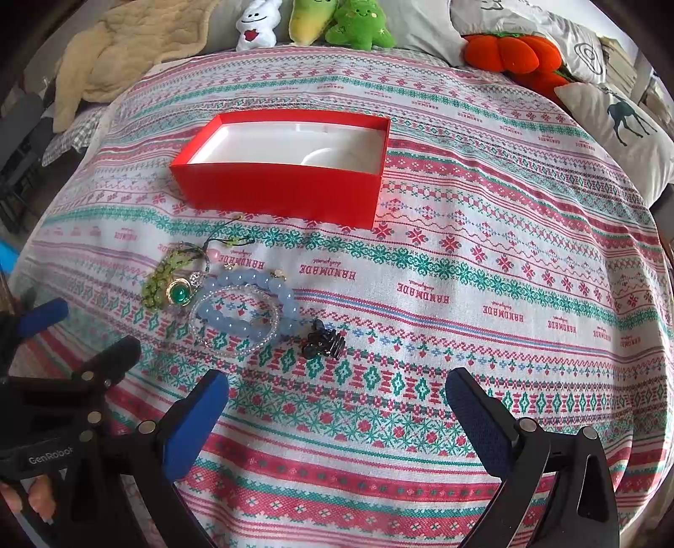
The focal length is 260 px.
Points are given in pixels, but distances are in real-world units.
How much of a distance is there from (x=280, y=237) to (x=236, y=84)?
358 millimetres

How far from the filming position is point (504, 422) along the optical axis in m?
0.063

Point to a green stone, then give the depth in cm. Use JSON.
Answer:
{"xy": [180, 294], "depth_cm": 16.8}

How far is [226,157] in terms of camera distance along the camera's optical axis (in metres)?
0.195

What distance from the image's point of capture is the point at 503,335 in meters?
0.166

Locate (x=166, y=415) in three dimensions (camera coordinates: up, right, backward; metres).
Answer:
(-0.039, -0.057, -0.066)

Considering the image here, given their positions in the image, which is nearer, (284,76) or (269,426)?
(269,426)

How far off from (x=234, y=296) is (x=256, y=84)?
37.9 centimetres

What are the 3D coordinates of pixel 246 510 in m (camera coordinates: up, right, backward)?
(-0.126, -0.054, -0.107)

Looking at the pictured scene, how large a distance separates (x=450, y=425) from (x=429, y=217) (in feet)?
0.538

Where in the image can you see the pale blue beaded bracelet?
(253, 308)

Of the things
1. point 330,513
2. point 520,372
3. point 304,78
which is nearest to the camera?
point 330,513

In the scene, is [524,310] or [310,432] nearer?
[310,432]

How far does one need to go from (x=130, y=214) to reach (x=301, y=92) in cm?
28.3

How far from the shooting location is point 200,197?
198 millimetres

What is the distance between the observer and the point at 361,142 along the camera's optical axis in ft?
0.636

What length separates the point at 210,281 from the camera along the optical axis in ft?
0.592

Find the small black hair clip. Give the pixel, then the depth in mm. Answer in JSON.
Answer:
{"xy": [323, 346], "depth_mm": 152}

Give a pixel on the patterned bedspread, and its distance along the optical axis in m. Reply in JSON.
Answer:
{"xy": [485, 261], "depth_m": 0.190}

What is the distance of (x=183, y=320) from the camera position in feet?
0.550

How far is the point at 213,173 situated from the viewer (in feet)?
0.554
